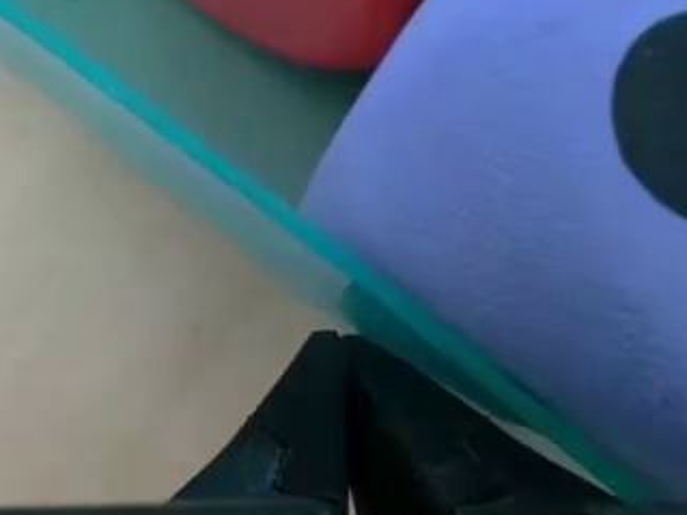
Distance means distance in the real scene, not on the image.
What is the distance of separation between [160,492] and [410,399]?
61mm

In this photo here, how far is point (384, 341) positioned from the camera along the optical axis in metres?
0.101

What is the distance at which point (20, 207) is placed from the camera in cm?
12.6

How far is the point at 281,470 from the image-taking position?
0.212 ft

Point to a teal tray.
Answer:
[97, 104]

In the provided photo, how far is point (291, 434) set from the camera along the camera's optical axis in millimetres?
72

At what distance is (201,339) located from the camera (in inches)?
5.00

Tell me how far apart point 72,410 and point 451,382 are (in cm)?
7.1

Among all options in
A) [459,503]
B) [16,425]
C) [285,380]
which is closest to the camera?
[459,503]

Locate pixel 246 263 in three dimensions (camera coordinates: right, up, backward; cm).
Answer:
(-1.8, -0.1, -13.0)

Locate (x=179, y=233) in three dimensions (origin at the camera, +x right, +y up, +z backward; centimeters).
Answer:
(-3.1, 0.4, -12.9)

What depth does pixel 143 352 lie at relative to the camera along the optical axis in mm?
125

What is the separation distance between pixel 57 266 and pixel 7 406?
0.026m

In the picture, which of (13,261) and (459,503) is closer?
(459,503)

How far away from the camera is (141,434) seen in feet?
0.403

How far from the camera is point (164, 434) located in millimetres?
123

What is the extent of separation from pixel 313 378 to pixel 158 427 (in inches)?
1.88

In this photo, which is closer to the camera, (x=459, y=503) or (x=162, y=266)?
(x=459, y=503)
